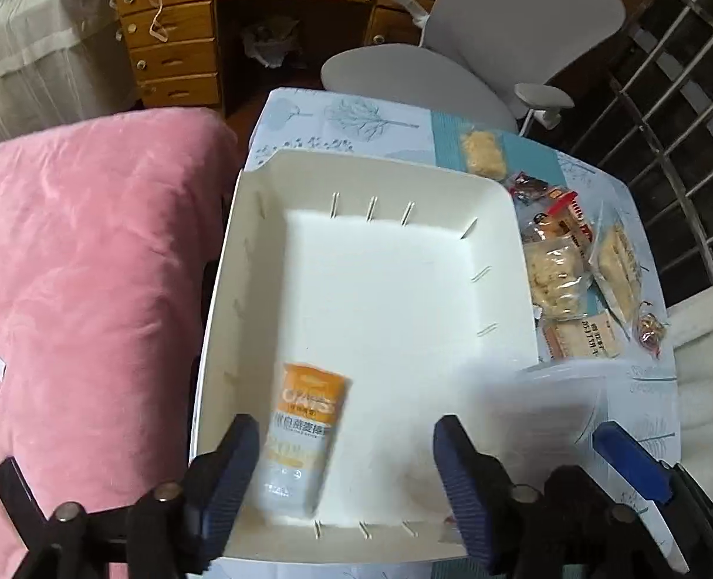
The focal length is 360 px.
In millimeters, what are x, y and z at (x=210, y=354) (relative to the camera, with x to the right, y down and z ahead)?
(-94, 40, 216)

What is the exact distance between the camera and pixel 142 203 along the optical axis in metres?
0.473

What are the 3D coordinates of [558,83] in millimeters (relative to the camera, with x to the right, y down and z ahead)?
(580, -611, 797)

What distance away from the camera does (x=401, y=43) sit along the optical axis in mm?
987

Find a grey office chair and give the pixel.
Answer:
(509,15)

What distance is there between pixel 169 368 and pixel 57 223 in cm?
32.9

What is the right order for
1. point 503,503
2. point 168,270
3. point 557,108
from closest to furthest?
point 503,503
point 168,270
point 557,108

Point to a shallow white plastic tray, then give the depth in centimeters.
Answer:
[514, 262], 29.3 centimeters

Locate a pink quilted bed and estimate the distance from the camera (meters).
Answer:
(68,262), 0.421 meters

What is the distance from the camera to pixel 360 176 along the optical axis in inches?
12.58

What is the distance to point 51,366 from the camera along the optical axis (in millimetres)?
359

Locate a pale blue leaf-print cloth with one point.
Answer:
[345,114]

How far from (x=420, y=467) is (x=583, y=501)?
215mm

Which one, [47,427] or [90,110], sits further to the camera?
[90,110]

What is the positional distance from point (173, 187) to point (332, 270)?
13.55 inches

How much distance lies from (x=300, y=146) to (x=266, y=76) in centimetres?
125.8

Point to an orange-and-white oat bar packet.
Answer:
(304, 437)

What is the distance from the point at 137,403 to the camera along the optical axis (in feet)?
1.252

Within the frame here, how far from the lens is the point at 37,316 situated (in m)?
0.380

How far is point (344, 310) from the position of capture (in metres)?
0.328

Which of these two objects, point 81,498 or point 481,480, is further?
point 81,498

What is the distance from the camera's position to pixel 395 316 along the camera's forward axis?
334 millimetres
